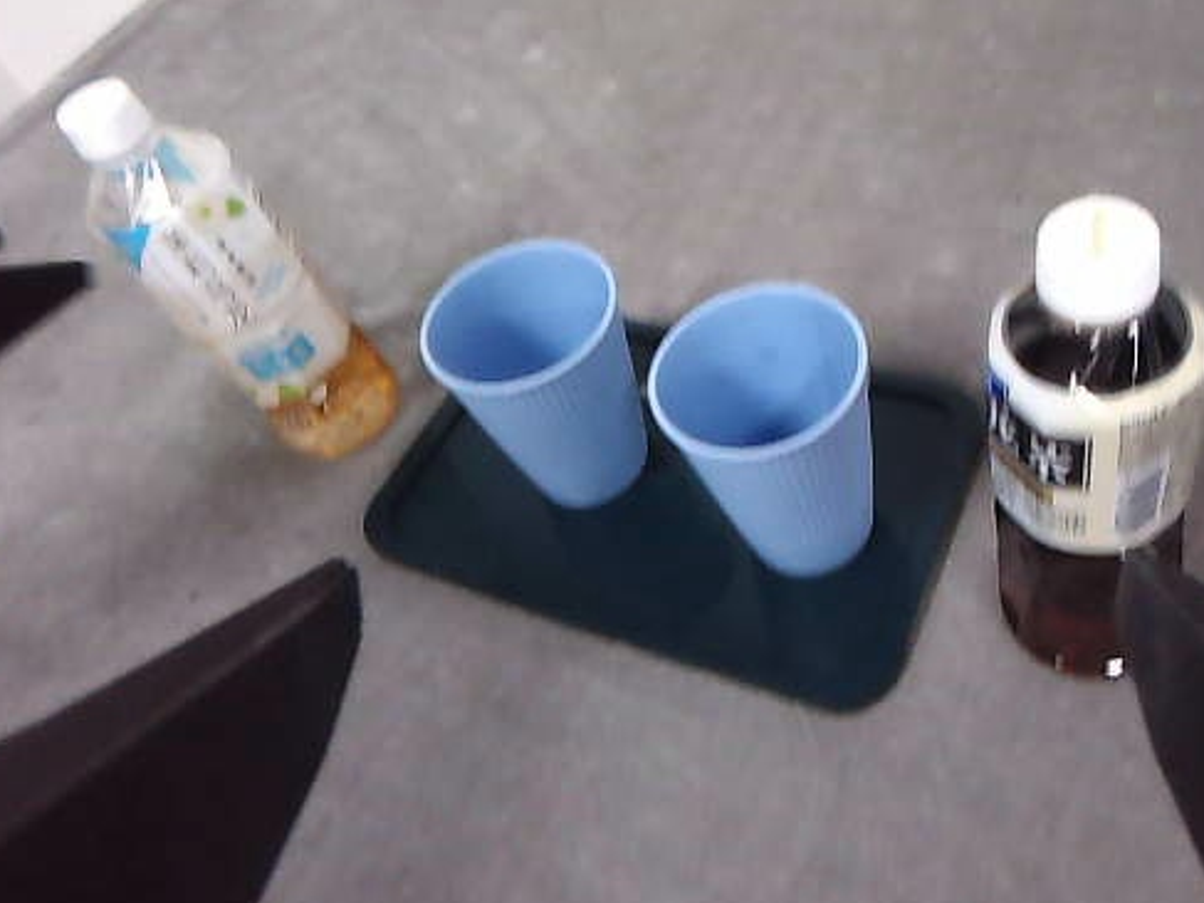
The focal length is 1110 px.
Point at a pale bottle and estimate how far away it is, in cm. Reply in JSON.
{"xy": [228, 278], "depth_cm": 47.4}
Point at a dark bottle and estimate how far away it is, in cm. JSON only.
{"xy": [1089, 426], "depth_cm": 30.1}
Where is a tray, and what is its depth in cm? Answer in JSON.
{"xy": [671, 562], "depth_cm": 48.3}
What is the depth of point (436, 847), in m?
0.43
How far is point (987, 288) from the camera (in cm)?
55.3
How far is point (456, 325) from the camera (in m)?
0.47
